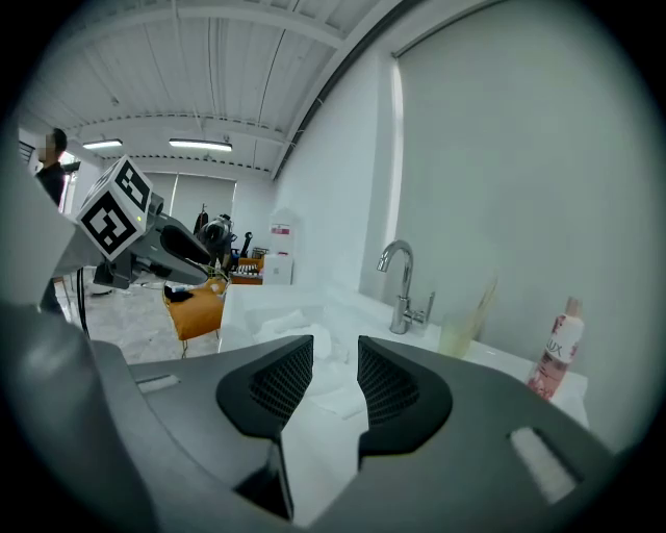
What depth does the camera see the towels at (292, 324) at in cm?
Answer:
48.4 centimetres.
Is it the surface at (288, 366) or the surface at (369, 246) that's farther from the camera?
Answer:
The surface at (369, 246).
Looking at this photo, what's the depth of the surface at (334, 320) in cm?
Answer:
52.8 centimetres.
